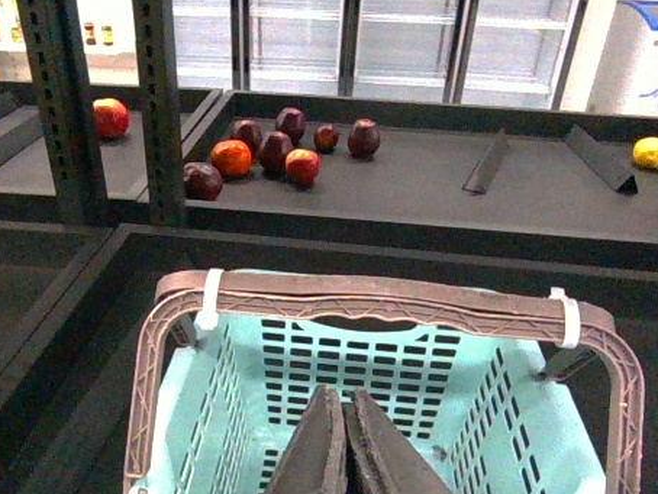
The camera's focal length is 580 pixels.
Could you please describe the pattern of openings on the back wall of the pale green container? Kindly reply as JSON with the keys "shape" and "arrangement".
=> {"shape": "horizontal elongated slots", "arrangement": "columns of stacked rows"}
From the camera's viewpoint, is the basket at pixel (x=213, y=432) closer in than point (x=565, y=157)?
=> Yes.
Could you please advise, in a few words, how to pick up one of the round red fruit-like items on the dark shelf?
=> Grip gently around its sides.
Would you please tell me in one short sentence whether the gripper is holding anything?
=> The gripper does not appear to be holding anything.
